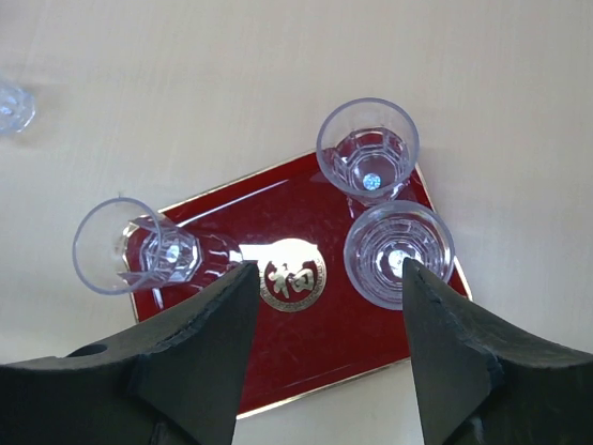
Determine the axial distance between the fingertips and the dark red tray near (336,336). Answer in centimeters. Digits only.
5.0
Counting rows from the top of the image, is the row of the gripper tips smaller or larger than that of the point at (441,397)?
smaller
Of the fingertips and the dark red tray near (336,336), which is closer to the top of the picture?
the fingertips
